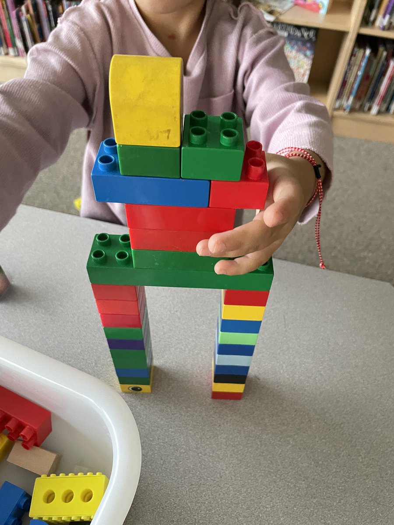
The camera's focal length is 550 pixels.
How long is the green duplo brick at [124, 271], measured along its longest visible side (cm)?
I make the green duplo brick at [124, 271] about 12.5 centimeters.
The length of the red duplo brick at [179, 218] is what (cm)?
Roughly 6.6 centimeters at its longest.
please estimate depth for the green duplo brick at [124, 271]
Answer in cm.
It's about 37.1 centimeters away.
